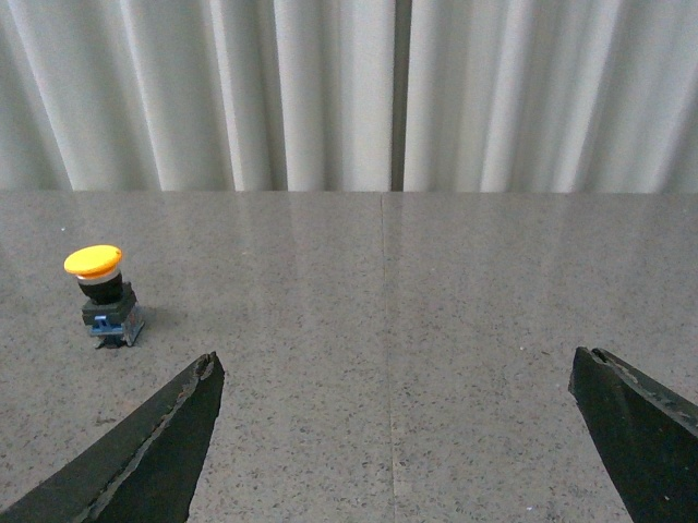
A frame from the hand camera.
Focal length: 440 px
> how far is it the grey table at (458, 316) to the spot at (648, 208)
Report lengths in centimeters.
40.3 centimeters
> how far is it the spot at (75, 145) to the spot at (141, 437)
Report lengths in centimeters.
69.1 centimeters
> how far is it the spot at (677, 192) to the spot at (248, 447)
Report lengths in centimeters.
72.7 centimeters
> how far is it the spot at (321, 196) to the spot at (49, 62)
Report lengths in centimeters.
39.6 centimeters
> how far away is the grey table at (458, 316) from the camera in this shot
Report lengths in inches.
15.2 inches
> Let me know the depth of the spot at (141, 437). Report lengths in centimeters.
7.0 centimeters
